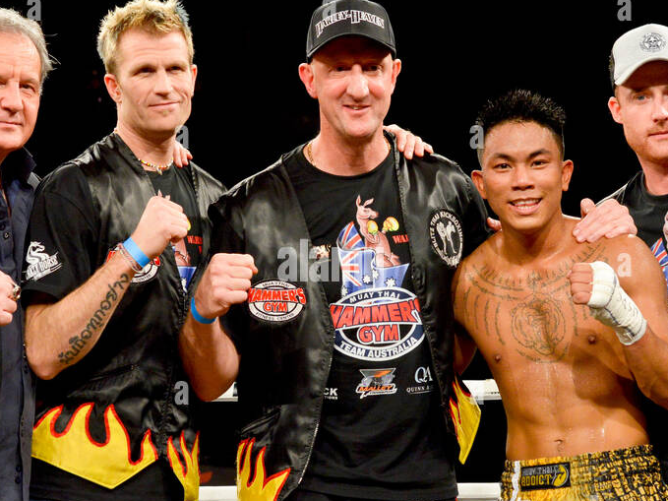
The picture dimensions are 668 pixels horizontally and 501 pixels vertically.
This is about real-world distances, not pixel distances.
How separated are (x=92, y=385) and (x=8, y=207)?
0.36m

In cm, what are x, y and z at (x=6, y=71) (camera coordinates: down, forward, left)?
(-32, 214, 58)

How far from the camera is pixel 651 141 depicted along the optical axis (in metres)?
2.29

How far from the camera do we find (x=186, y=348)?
6.98 feet

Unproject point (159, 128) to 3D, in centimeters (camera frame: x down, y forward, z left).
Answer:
(-22, 222, 32)

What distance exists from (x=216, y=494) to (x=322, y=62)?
917 mm

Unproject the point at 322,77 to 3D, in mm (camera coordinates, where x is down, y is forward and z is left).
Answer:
(-320, 2242, 22)

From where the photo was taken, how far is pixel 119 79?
226 centimetres

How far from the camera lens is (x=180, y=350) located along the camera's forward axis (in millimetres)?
2167

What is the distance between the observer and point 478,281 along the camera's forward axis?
218cm

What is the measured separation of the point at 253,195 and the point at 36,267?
16.2 inches

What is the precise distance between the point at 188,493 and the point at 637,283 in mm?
877

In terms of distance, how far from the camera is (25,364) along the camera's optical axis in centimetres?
208

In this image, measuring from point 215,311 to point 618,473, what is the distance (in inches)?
29.0

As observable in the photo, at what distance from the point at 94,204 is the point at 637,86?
1.05 metres

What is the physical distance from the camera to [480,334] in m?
2.15

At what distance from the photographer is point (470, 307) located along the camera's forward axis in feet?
7.12

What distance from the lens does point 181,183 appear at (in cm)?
229
